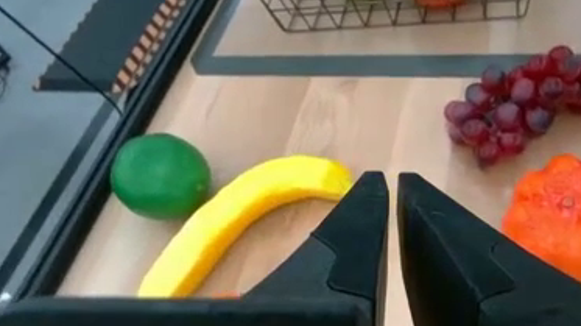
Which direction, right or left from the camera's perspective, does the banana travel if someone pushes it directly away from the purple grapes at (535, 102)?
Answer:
left
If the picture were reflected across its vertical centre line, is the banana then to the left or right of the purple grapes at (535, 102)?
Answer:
right
